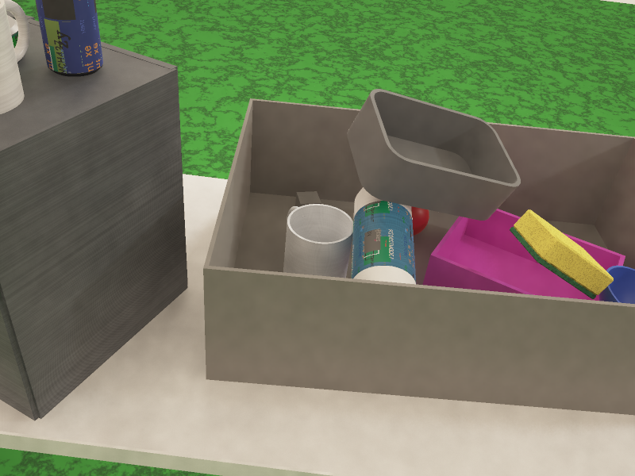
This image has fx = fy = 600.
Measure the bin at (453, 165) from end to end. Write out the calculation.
Physical span ≈ 23.1 cm
Edge pixels: (347, 134), (518, 184)
Apparent span = sqrt((518 - 347)^2 + (184 - 134)^2) = 178 px
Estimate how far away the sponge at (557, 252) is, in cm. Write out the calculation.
Physical span ≈ 12.8 cm
Edge pixels: (516, 223), (605, 288)
Apparent span = sqrt((605 - 516)^2 + (288 - 223)^2) = 110 px
Distance = focal length * physical span / apparent span = 600 * 12.8 / 110 = 69.8 cm
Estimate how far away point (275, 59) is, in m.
3.226
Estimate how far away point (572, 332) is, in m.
0.639
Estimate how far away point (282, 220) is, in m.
0.958
